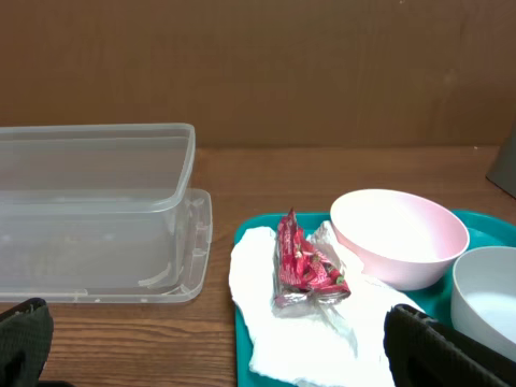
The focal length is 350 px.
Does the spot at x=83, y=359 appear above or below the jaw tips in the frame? below
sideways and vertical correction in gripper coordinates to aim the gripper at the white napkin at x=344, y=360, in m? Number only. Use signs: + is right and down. (+0.088, +0.141)
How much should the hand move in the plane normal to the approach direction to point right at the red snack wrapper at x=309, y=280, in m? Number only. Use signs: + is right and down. (+0.076, +0.125)
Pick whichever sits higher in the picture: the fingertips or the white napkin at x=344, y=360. the fingertips
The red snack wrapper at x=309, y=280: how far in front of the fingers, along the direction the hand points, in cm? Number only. 16.6
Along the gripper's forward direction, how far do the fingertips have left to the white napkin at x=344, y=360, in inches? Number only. 3.9
